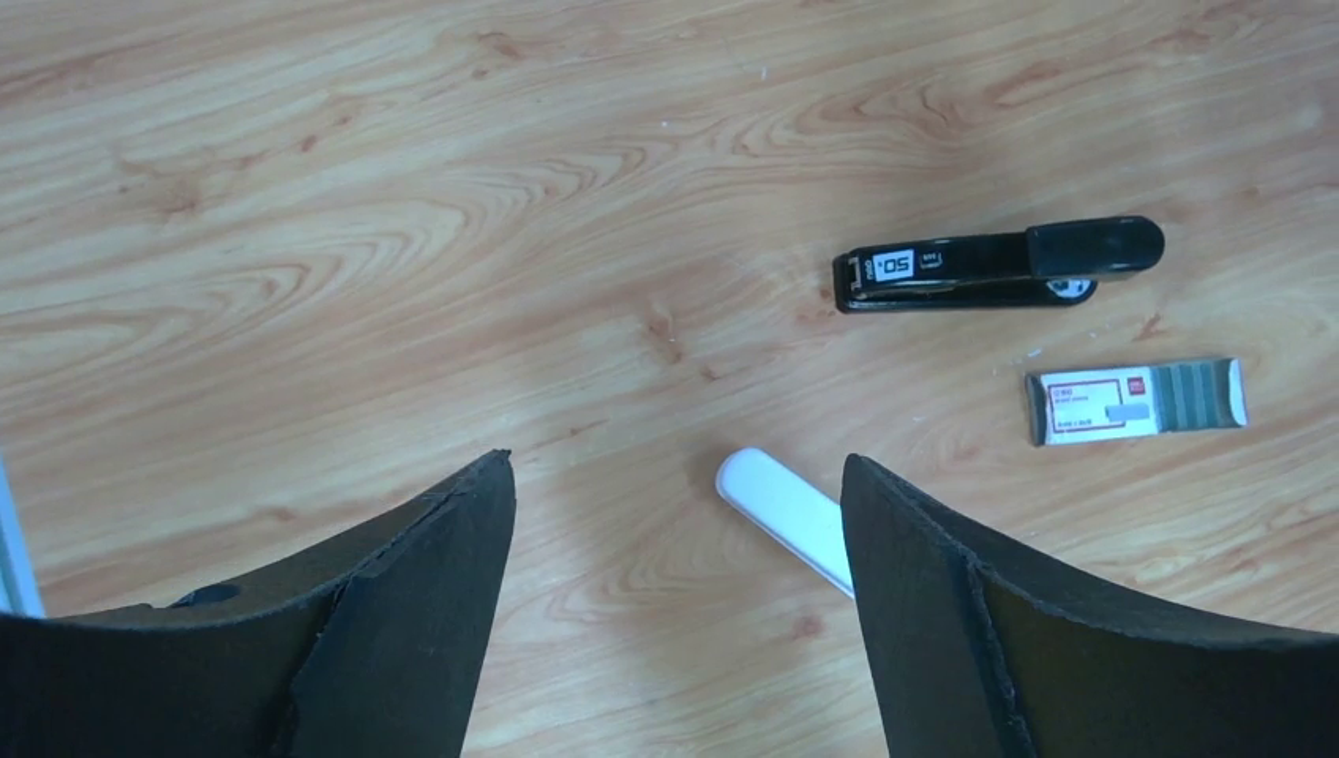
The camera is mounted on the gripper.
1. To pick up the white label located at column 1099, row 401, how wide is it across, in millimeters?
About 37 mm.
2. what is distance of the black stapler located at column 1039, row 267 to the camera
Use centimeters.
Approximately 32.5 cm.
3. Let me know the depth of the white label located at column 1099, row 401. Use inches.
It's roughly 14.6 in from the lens.
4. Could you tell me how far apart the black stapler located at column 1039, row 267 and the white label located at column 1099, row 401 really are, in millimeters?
Close to 99 mm.
